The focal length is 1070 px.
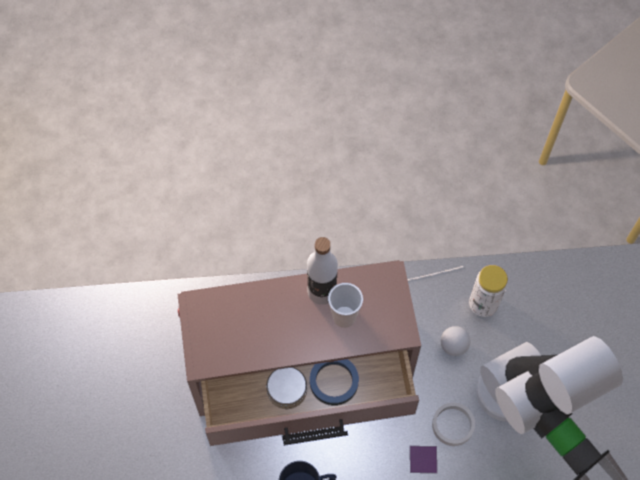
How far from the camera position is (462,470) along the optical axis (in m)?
2.318

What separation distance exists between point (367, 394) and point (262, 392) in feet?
0.721

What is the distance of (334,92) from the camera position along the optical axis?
11.926ft

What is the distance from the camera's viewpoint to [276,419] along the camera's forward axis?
6.962ft

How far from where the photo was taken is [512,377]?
7.155ft

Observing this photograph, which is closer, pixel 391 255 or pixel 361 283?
pixel 361 283

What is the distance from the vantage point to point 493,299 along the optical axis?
2367 mm

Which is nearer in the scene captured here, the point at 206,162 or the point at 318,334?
the point at 318,334

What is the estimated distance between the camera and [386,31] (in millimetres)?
3743

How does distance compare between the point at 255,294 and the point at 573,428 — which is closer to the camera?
the point at 573,428

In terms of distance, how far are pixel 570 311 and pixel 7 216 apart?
1.860 m

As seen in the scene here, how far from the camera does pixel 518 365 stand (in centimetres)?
215.9

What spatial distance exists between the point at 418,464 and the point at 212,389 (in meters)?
0.476

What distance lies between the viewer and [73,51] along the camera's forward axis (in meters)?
3.703

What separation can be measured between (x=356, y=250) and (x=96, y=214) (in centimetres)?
84.0

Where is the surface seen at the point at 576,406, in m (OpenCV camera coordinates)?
(0.454, 0.295, 1.900)

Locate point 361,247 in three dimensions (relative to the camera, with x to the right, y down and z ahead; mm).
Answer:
(131, 24, 3389)
